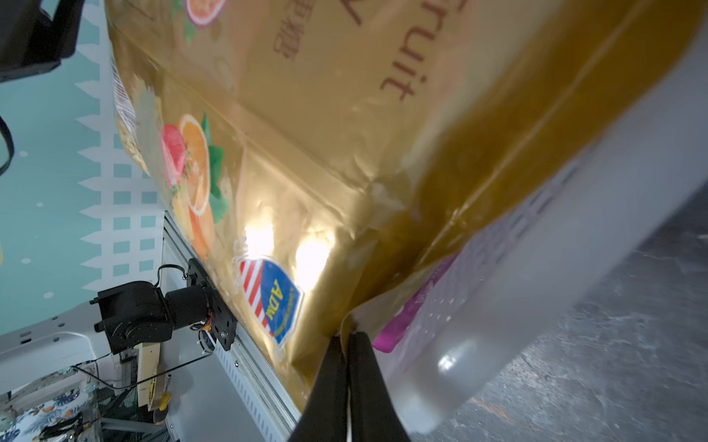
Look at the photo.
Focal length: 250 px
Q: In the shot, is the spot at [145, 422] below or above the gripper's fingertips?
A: below
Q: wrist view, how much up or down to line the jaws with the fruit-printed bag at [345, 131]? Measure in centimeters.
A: up by 7.7 cm
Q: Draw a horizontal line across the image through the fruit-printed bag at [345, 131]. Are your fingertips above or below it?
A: below
